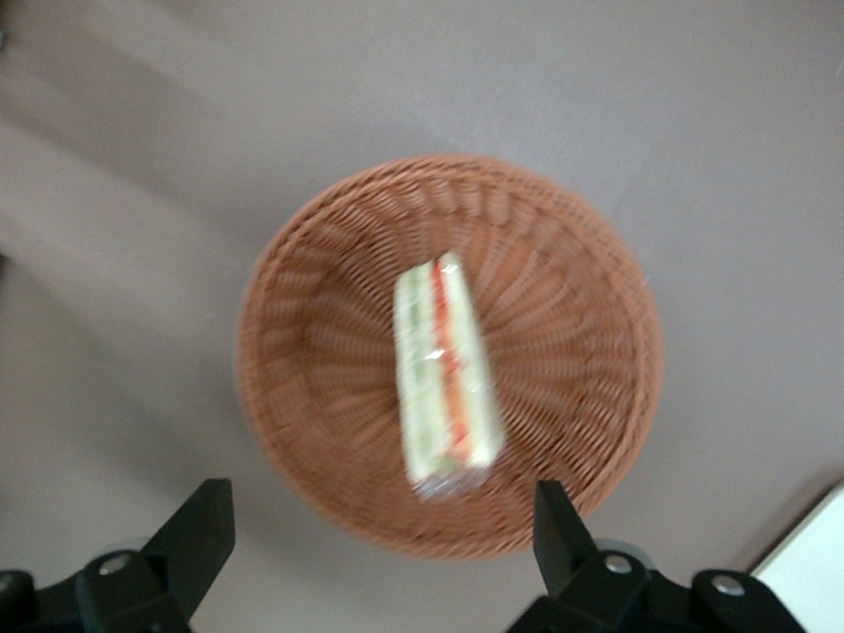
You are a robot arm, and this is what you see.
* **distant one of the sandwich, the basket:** the basket
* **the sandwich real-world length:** 153 mm
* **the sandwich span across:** 59 mm
